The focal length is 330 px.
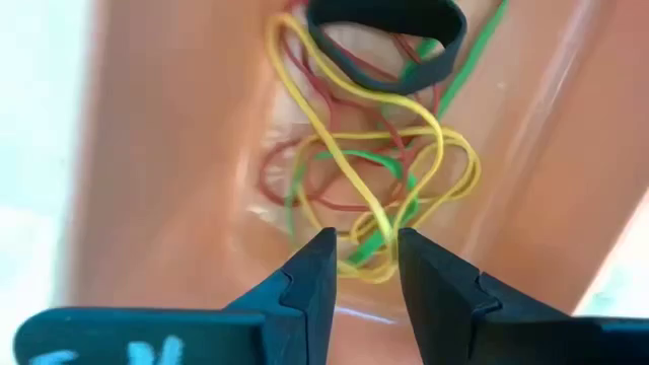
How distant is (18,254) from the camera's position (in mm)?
156

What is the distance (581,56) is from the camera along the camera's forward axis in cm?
12.5

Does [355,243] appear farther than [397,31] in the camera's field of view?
Yes

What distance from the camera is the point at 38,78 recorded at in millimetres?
135

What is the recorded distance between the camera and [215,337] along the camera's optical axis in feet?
0.12

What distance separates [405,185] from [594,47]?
8.6cm

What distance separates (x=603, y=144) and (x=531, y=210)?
35mm

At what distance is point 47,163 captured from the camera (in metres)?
0.14

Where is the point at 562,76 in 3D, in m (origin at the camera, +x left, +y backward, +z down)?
(-0.093, -0.129, -0.044)

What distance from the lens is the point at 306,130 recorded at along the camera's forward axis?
0.14 m

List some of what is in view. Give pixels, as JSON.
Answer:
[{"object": "yellow strand", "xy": [356, 183]}]

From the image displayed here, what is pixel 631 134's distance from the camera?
3.96 inches

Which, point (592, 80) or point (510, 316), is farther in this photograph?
point (592, 80)

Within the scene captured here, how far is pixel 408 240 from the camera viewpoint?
95mm

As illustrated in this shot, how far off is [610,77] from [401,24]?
0.244 feet

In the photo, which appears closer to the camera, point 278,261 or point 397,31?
point 397,31

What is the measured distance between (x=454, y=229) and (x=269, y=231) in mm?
84

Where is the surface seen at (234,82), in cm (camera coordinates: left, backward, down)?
(3.5, -12.4, -3.9)
